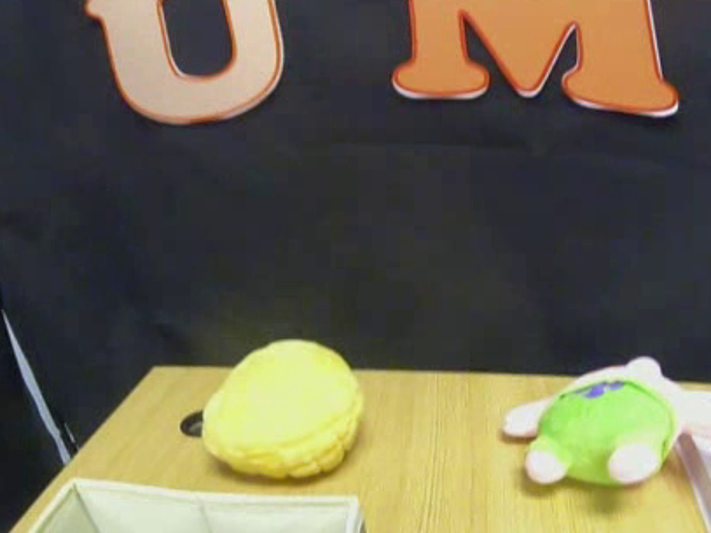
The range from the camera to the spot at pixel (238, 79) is 30.1 inches.
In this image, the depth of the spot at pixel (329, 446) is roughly 20.0 inches.
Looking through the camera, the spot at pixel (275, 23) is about 28.4 inches away.
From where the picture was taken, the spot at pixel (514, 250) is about 29.9 inches away.
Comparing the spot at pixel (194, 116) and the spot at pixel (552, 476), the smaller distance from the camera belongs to the spot at pixel (552, 476).
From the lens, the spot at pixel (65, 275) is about 36.1 inches away.
